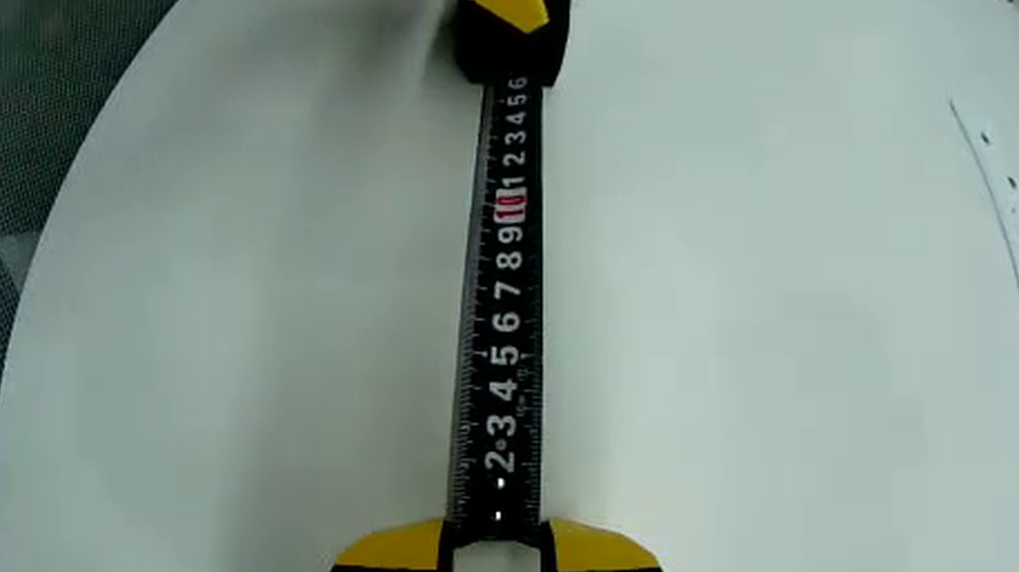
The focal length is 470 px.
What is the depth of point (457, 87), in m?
0.18
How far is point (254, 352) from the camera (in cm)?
15.0
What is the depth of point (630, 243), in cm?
15.6
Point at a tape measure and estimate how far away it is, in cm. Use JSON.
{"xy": [492, 506], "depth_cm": 11.2}
